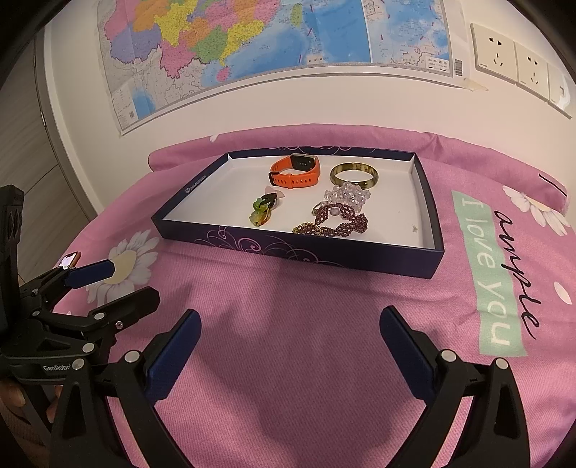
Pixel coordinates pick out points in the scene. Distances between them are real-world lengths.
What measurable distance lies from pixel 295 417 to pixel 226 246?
159 mm

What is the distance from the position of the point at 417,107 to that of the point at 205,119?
428mm

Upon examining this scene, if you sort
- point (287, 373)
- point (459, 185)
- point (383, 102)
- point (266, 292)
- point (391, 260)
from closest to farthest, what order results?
point (287, 373) → point (391, 260) → point (266, 292) → point (459, 185) → point (383, 102)

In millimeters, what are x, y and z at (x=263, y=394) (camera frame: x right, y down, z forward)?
(-16, 88, 112)

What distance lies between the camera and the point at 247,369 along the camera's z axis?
4.93 inches

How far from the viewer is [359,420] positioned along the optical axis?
9.1 cm

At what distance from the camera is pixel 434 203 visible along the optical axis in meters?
0.162

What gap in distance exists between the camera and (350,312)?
14.3 centimetres

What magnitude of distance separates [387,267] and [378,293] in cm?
2.1

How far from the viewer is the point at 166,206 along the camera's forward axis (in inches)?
9.68

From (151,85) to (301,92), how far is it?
0.412m

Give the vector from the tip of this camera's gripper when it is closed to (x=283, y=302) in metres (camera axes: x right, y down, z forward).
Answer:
(-0.006, 0.003, 0.029)

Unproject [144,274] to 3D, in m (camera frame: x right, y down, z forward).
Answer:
(-0.161, 0.028, 0.205)

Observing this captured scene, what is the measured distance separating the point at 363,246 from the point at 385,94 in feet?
0.945

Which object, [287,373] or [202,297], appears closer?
[287,373]

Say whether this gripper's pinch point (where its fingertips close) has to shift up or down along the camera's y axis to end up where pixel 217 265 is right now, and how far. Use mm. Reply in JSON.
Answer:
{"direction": "up", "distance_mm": 22}

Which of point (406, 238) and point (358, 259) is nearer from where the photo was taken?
point (358, 259)

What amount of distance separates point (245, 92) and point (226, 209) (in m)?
0.267

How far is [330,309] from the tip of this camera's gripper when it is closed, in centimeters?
3.3

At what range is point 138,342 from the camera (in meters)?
0.145

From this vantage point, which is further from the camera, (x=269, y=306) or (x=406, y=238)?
(x=406, y=238)

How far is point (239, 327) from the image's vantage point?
149 millimetres

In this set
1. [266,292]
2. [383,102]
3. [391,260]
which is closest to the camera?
[391,260]

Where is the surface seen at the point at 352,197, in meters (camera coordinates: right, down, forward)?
(0.065, -0.053, 0.220)

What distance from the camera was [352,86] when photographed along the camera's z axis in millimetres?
274

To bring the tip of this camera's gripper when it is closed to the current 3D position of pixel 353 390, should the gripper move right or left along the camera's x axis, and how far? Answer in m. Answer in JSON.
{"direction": "right", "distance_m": 0.036}

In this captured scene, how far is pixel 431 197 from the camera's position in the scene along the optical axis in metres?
0.171
